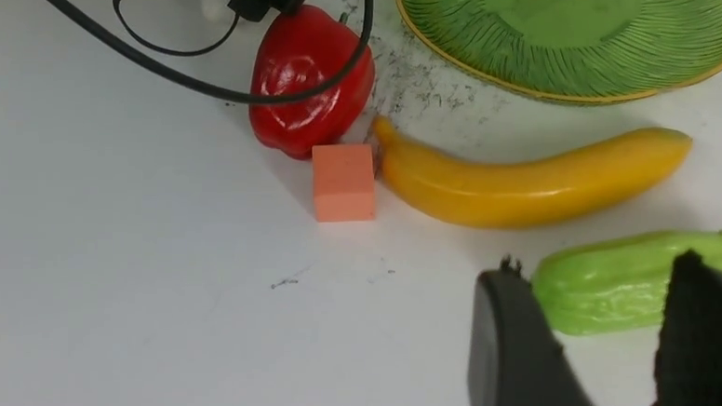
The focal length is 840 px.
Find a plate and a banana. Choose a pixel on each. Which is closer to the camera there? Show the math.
Plate: pixel (600, 8), depth ≈ 58.4 cm
Banana: pixel (550, 190), depth ≈ 47.9 cm
Comparison: 47.9 < 58.4
Answer: banana
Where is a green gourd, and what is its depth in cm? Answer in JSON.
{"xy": [600, 283], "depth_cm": 43.0}
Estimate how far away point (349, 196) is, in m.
0.491
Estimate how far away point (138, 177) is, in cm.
55.5
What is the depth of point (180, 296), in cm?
50.3
